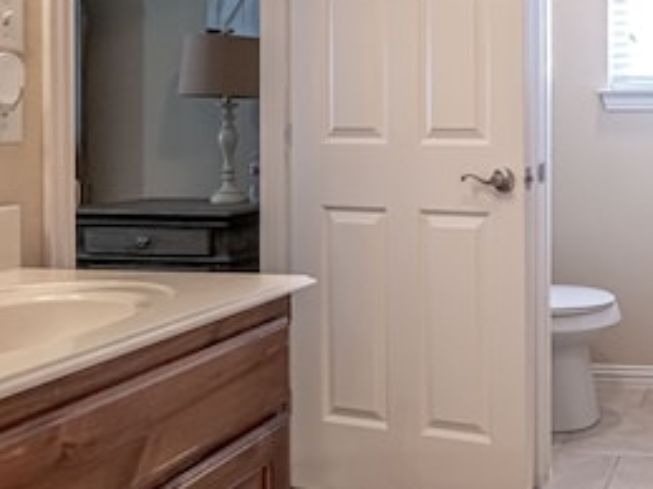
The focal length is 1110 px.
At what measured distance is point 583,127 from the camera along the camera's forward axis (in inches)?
173

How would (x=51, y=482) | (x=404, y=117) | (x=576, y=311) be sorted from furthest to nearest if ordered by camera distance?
(x=576, y=311)
(x=404, y=117)
(x=51, y=482)

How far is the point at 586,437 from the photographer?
382 centimetres

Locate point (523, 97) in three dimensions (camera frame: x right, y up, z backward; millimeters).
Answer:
(512, 383, -2843)

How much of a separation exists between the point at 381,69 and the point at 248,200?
101 centimetres

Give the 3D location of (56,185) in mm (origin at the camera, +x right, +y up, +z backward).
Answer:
(-488, 110, -2090)

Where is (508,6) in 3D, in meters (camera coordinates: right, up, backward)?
(0.47, 0.62, -2.84)

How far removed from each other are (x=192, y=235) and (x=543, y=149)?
44.4 inches

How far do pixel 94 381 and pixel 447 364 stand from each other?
181cm

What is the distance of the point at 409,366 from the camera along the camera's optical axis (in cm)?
307

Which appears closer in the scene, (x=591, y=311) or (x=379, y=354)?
(x=379, y=354)

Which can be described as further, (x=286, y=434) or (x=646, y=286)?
(x=646, y=286)

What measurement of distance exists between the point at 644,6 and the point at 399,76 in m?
1.72

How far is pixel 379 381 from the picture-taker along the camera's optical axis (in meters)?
3.12

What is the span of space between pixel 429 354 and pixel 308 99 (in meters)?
0.79

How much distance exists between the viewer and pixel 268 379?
176cm

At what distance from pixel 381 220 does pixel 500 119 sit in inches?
17.5

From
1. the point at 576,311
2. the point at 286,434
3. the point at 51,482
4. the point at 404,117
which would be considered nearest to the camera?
the point at 51,482

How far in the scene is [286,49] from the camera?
10.5 feet

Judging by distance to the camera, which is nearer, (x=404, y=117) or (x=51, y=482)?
(x=51, y=482)

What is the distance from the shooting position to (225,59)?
3.86 metres

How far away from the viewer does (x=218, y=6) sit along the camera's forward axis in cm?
426

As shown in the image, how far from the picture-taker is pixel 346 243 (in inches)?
123
